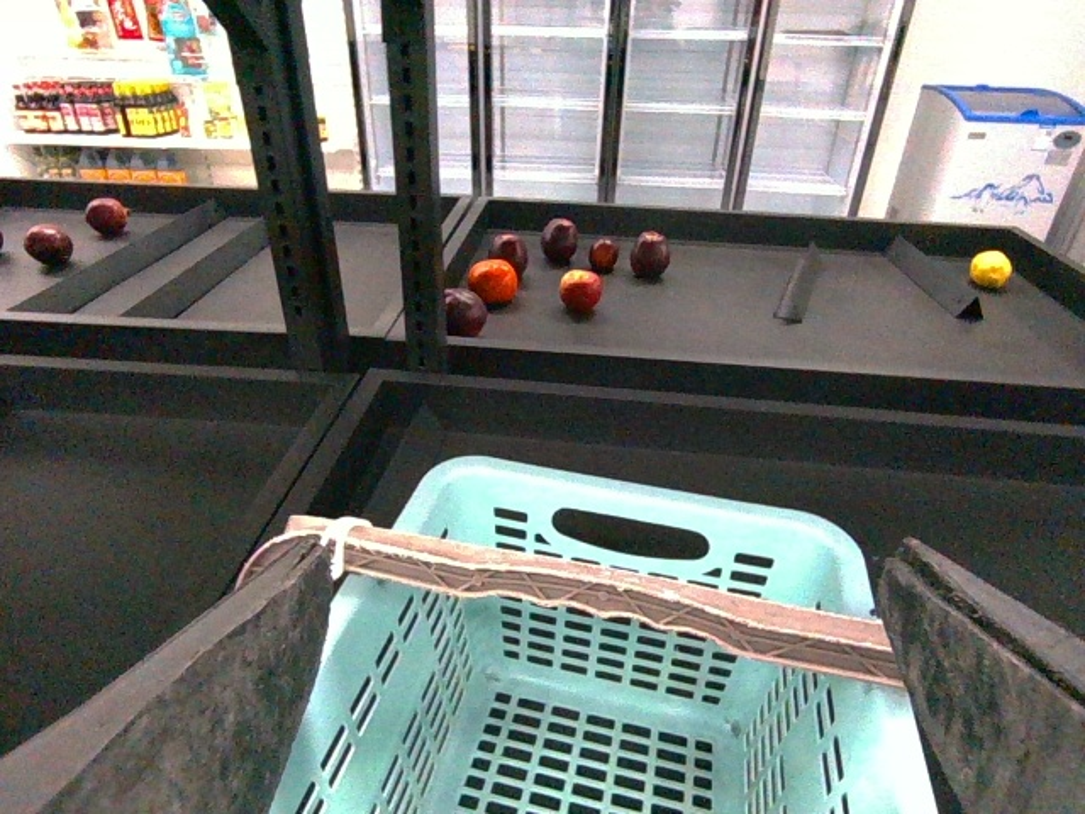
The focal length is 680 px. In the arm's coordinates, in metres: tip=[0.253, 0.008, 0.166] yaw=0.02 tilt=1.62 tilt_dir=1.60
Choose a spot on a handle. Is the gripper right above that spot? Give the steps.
Handle: at (712, 616)
Where the gripper would land: below the image
Offset right in the image ≈ 0.062 m
Offset up in the image ≈ 0.119 m
Image right, in the arm's axes = (cos(yaw), sin(yaw)) = (cos(0.02), sin(0.02)) = (1.000, 0.020)
Image up, in the arm's axes = (-sin(yaw), cos(yaw)) = (-0.020, 1.000)
Move = offset right × image right + offset up × image up = 0.062 × (1.000, 0.020) + 0.119 × (-0.020, 1.000) = (0.060, 0.120) m
New position = tip + move = (0.253, 0.008) + (0.060, 0.120) = (0.313, 0.128) m
Length of the move = √(0.060² + 0.120²) = 0.134 m
Lined up (within 0.02 m)? 0.134 ≥ 0.02, so no
